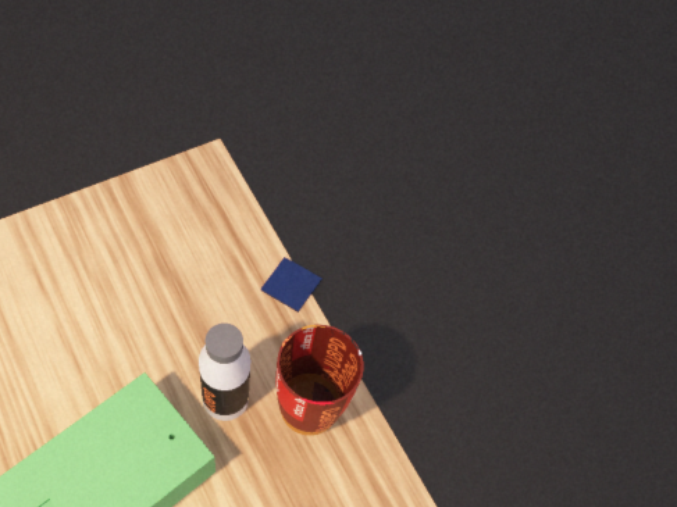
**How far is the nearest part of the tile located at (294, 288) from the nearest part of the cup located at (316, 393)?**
approximately 0.07 m

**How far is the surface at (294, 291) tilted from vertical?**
approximately 90 degrees

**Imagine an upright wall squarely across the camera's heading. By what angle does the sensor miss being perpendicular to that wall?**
approximately 32 degrees

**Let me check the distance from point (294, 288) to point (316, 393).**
approximately 0.11 m

